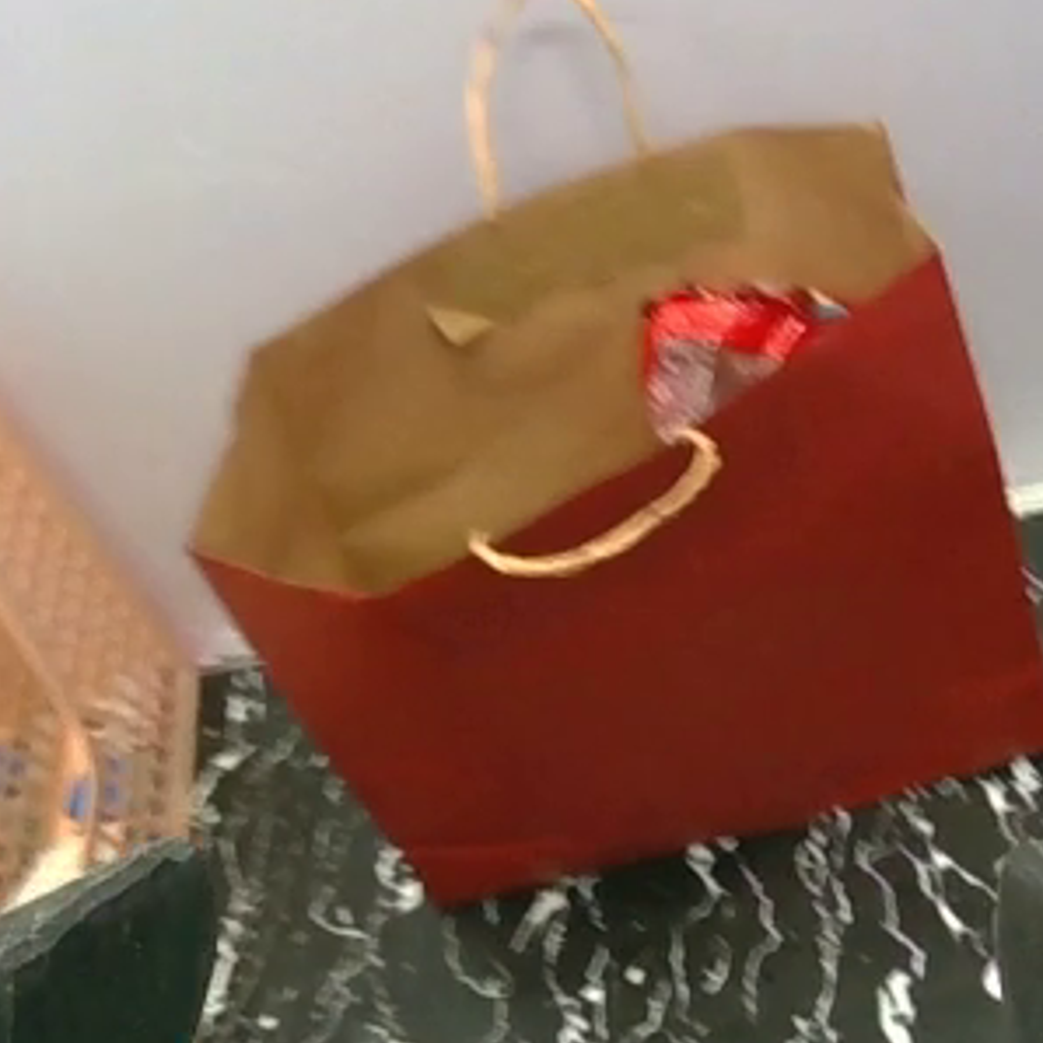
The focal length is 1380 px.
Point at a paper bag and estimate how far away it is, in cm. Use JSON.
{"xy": [680, 628], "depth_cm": 52.2}
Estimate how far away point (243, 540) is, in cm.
52.1
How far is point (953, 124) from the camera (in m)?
0.626
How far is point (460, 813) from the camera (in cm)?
61.5
